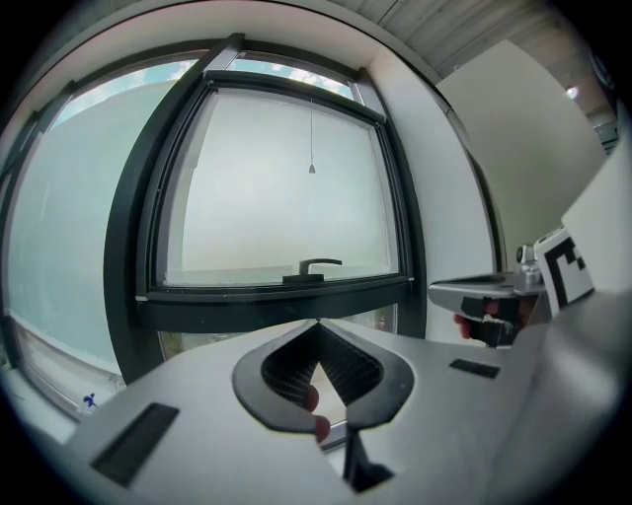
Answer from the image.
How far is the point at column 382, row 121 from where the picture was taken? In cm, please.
57.3 centimeters
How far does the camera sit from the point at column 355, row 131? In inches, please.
24.1 inches
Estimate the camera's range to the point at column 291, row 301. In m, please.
0.347 meters
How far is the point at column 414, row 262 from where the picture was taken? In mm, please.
511 millimeters
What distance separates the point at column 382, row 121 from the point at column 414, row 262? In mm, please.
702 millimeters
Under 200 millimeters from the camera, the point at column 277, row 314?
no
